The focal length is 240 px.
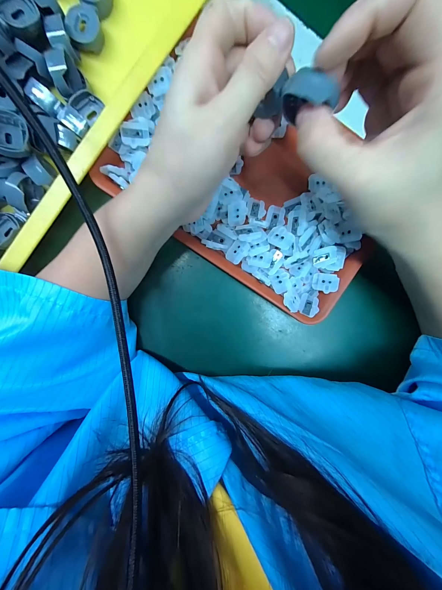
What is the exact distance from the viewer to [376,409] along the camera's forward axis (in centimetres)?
18.5

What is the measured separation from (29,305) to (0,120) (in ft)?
0.456

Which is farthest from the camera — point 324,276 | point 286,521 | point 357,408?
point 324,276

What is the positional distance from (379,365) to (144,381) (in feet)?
0.723

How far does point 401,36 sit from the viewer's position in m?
0.098

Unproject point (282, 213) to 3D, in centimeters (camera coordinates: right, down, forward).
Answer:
(5.6, -7.4, 21.8)

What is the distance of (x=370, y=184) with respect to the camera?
12.1 cm

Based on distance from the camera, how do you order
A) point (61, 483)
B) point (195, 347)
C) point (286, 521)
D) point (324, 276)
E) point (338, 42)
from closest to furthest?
point (338, 42), point (61, 483), point (286, 521), point (324, 276), point (195, 347)

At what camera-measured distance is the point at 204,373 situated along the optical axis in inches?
9.35

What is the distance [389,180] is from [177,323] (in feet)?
0.632

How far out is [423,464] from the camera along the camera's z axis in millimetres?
155

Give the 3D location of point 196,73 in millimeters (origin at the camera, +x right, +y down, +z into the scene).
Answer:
(-12, -111, 120)

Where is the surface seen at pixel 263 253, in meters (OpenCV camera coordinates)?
(0.037, -0.037, 0.210)

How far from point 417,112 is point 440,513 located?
0.212m

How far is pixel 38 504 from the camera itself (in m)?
0.116

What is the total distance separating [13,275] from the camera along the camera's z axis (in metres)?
0.158

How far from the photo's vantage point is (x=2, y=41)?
16.5cm

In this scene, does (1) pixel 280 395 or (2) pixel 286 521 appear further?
(1) pixel 280 395

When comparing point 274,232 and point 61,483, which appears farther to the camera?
point 274,232

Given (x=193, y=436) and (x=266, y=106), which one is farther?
(x=193, y=436)

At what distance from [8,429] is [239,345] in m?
0.188

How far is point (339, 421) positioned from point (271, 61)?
228mm

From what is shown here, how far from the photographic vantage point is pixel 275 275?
21.6cm
